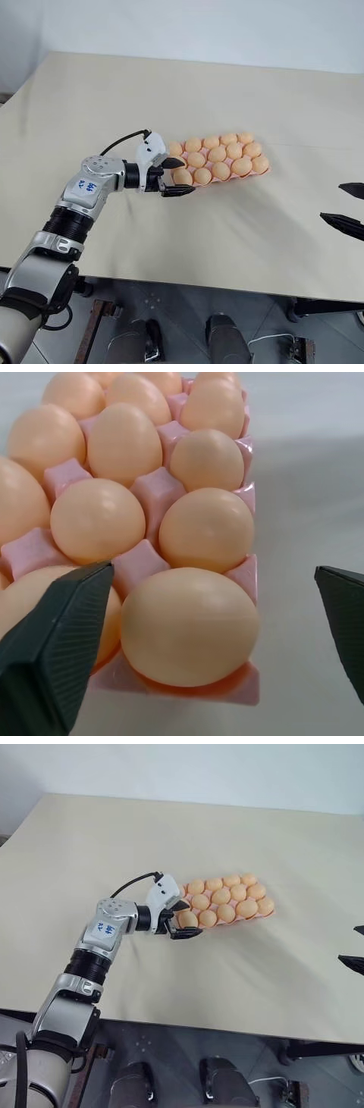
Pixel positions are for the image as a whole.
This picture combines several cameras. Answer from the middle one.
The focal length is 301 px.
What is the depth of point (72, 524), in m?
0.12
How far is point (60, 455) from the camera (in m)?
0.15
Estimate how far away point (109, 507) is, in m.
0.12
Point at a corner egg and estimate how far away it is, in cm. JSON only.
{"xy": [190, 626], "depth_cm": 8.5}
